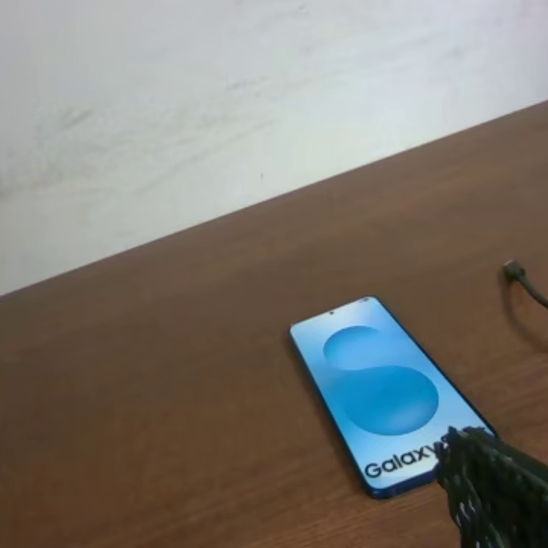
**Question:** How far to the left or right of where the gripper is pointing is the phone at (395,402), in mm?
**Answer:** It's 104 millimeters right.

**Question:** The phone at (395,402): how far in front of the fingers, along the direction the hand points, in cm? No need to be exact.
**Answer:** Roughly 16 centimeters.

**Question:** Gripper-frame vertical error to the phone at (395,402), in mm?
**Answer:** Move 129 millimeters down.

